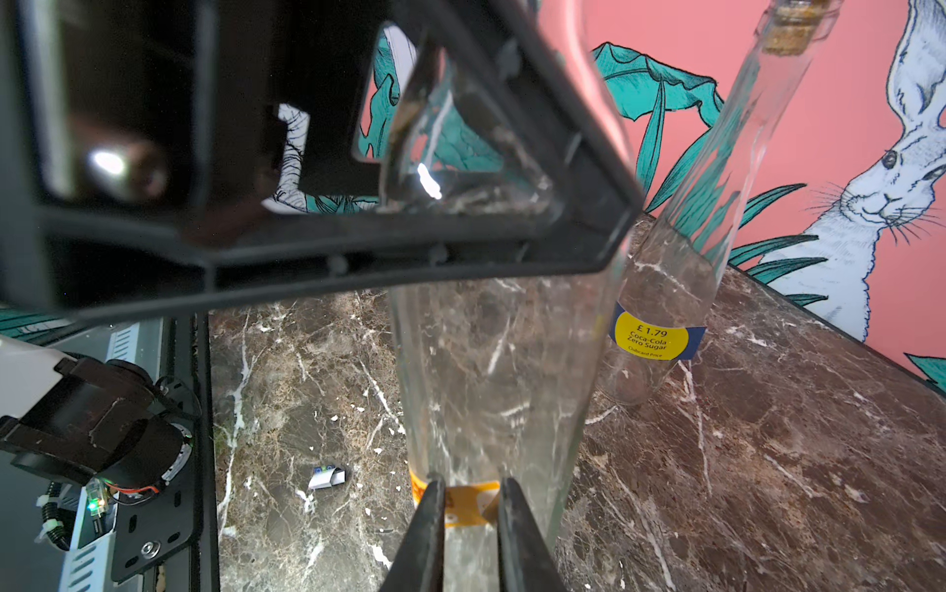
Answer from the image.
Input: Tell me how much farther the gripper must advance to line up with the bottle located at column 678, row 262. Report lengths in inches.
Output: 6.7in
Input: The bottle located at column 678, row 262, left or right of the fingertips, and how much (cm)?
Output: right: 15.2cm
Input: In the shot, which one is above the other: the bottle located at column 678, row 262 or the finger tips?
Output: the bottle located at column 678, row 262
